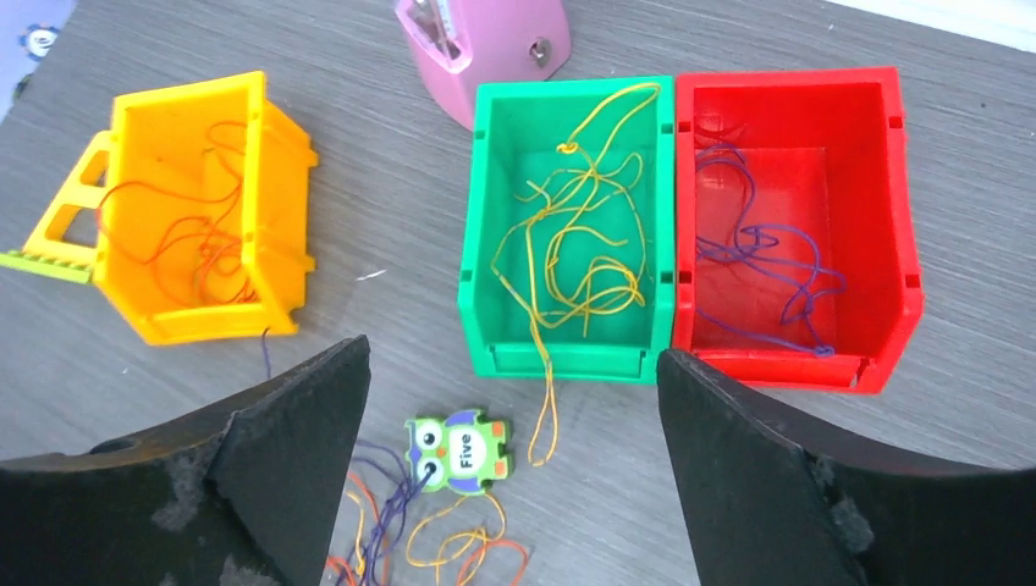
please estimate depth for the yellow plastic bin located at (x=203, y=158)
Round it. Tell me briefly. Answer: Somewhere near 44 centimeters.
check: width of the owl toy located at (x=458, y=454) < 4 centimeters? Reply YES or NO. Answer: NO
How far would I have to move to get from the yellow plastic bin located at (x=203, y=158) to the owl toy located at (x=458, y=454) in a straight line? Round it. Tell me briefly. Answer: I get 33 centimeters.
